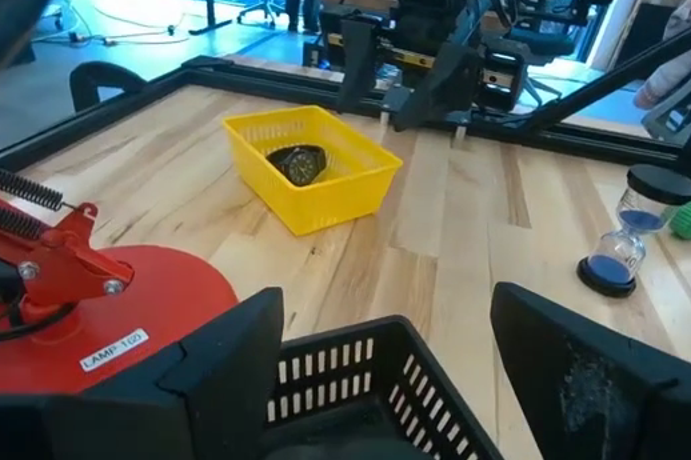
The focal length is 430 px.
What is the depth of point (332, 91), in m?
0.668
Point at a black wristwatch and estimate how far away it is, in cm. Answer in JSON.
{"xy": [299, 162], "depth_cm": 42.8}
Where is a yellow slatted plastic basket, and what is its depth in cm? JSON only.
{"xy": [343, 196], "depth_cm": 36.6}
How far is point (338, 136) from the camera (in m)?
0.450
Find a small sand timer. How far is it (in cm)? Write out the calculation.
Position in the image: (660, 190)
Edges: (602, 294), (669, 171)
Size in the image = √((669 - 602)² + (294 - 171)²) = 140 px
Actual size ≈ 10.7 cm
Depth = focal length × actual size / size in the image = 430 × 10.7 / 140 = 32.9 cm
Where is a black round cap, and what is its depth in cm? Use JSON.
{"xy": [612, 290], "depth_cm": 35.1}
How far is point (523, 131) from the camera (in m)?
0.592
